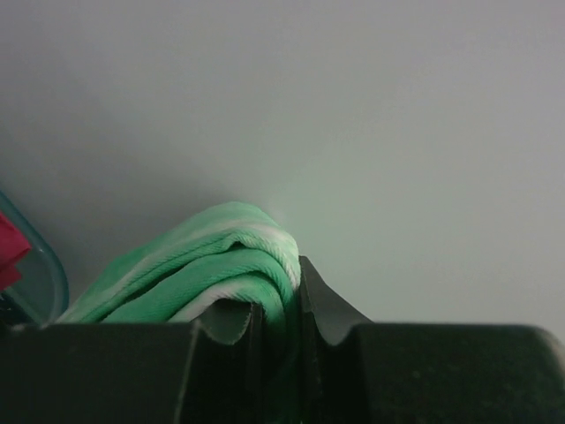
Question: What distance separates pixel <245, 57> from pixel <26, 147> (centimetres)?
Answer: 23.3 cm

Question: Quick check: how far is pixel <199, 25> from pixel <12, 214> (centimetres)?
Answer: 26.3 cm

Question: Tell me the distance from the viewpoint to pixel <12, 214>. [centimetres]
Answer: 33.7 cm

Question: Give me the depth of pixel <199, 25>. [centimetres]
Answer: 25.4 cm

